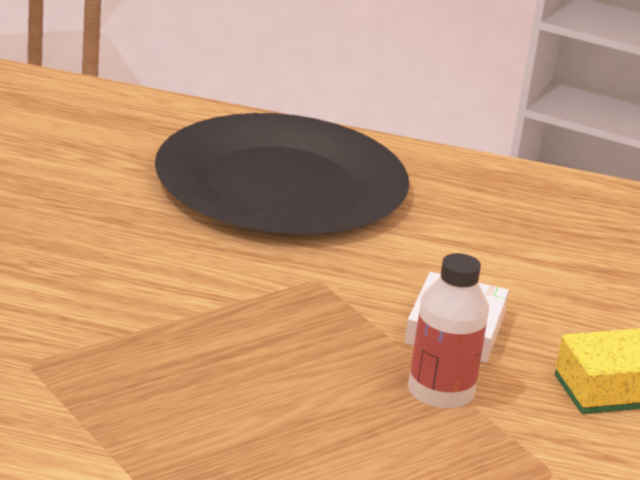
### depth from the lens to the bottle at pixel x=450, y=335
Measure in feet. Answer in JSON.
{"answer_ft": 4.5}

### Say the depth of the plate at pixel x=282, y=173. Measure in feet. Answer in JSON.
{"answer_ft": 5.6}

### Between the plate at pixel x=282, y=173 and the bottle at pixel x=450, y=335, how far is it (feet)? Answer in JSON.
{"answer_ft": 1.3}

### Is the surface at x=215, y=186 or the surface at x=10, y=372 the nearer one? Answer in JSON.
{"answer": "surface at x=10, y=372"}

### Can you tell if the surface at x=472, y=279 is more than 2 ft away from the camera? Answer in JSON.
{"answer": true}

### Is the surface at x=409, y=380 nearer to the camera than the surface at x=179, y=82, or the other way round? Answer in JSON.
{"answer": "surface at x=409, y=380"}

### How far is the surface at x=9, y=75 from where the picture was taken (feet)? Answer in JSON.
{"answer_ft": 6.1}

